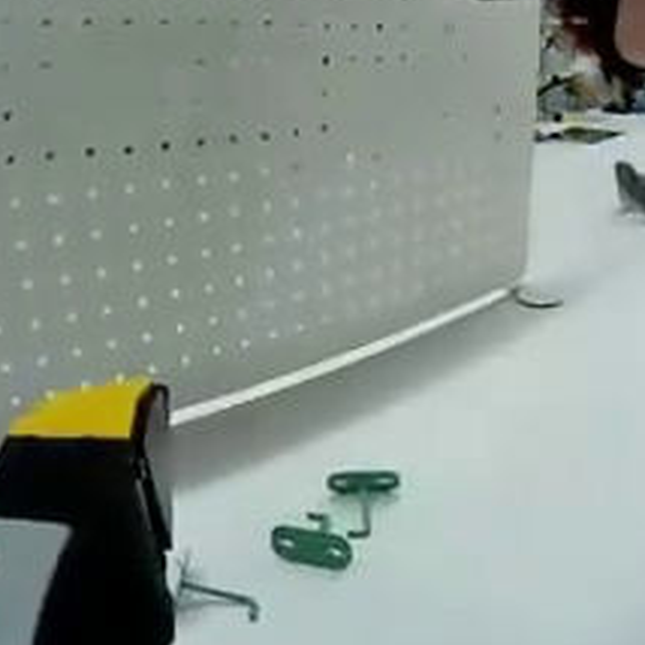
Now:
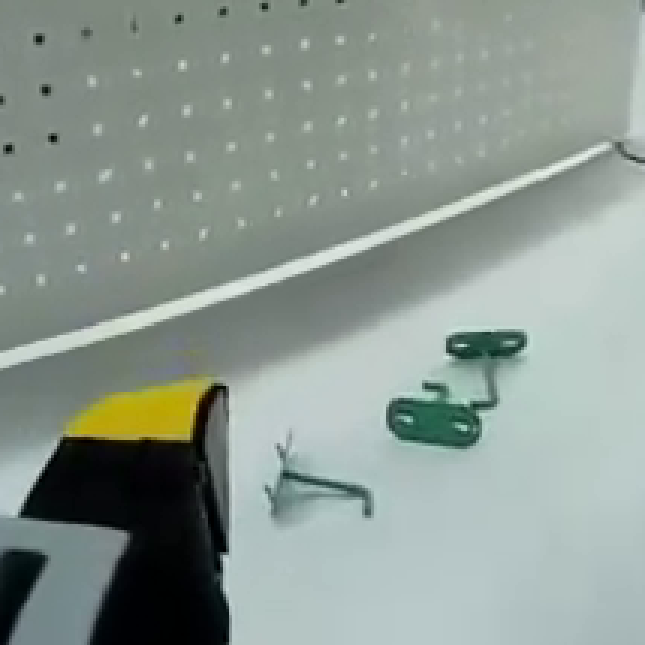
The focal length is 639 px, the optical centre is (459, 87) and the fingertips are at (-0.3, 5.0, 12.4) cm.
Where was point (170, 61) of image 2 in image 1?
[83, 190]
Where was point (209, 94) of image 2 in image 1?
[118, 221]
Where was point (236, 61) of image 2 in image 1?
[143, 192]
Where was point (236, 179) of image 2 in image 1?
[142, 297]
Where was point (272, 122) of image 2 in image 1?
[175, 247]
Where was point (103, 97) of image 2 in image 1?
[26, 217]
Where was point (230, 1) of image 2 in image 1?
[141, 138]
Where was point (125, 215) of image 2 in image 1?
[44, 323]
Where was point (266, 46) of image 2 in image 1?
[168, 180]
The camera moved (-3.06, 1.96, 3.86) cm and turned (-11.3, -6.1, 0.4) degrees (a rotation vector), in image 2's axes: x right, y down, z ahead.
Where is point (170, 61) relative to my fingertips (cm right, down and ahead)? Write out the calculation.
In image 1: (83, 190)
Lens distortion: too large to triangulate
Depth by eye ≈ 31.6 cm
Right of the camera ≈ -15.4 cm
Down from the camera ≈ -1.4 cm
Offset = (right, down, depth) - fingertips = (-15.4, -1.4, 31.6) - (-0.3, 5.0, 12.4) = (-15.1, -6.4, 19.2) cm
Would the fingertips close on that exact spot? no
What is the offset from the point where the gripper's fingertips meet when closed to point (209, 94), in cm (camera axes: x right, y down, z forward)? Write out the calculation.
In image 1: (118, 221)
Lens distortion: too large to triangulate
Depth by eye ≈ 33.6 cm
Right of the camera ≈ -13.9 cm
Down from the camera ≈ 0.4 cm
Offset = (right, down, depth) - fingertips = (-13.9, 0.4, 33.6) - (-0.3, 5.0, 12.4) = (-13.6, -4.6, 21.2) cm
Would the fingertips close on that exact spot? no
